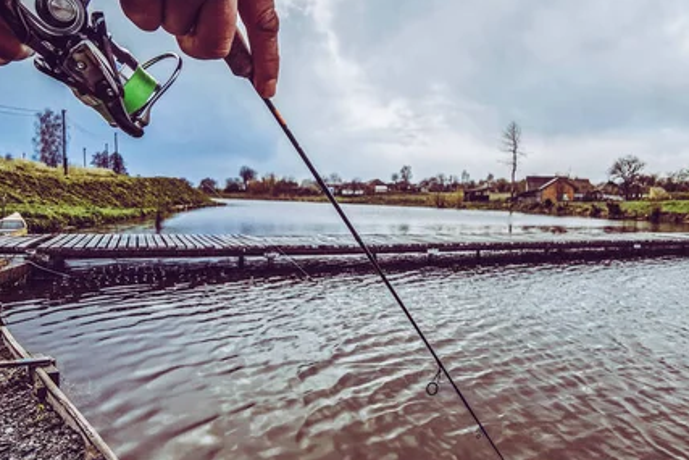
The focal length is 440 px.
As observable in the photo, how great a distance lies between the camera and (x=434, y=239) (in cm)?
1835

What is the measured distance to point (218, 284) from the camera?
1219 centimetres

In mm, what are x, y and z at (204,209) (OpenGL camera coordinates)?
(-17989, 2701, -58390)

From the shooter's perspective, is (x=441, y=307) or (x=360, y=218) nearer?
(x=441, y=307)

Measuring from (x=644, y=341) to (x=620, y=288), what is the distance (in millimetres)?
5246

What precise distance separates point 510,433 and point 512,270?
1136cm

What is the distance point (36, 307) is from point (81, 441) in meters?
7.20

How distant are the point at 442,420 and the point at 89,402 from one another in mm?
4115

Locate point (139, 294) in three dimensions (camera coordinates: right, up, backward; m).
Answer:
(-4.85, -1.55, -10.87)

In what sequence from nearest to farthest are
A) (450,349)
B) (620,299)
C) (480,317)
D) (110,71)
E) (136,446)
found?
(110,71)
(136,446)
(450,349)
(480,317)
(620,299)

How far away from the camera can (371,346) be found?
286 inches

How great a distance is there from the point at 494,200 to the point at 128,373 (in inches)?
3077

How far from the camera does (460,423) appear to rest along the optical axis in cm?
491

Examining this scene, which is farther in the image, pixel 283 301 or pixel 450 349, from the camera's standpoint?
pixel 283 301

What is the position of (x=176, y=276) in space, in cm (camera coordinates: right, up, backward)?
(-486, -138, -1324)

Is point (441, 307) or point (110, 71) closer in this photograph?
point (110, 71)

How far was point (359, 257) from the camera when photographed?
16.6 meters

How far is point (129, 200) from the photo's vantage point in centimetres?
4441

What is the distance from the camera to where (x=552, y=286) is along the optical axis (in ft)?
40.6

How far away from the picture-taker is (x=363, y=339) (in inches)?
298

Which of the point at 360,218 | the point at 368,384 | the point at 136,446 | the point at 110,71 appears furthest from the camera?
the point at 360,218

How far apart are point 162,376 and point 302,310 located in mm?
3779

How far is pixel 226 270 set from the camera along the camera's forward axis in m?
14.3
